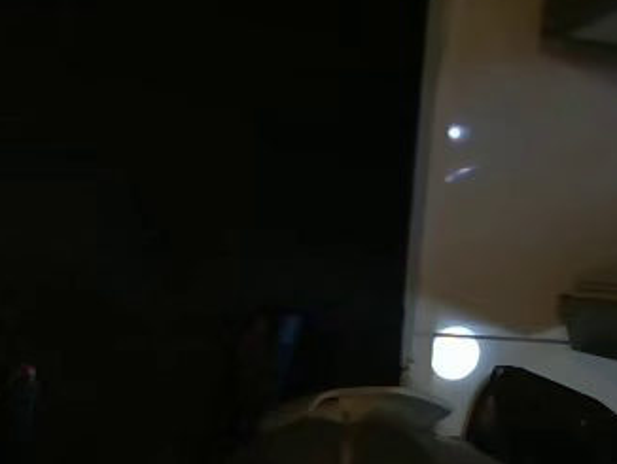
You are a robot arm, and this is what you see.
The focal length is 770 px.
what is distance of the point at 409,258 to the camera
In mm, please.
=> ~657 mm
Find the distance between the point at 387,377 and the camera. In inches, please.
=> ~25.6 in
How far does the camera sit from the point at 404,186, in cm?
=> ~67.3 cm
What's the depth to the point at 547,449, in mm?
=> ~96 mm
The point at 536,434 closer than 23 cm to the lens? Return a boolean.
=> true
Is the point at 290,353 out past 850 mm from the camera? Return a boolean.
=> false
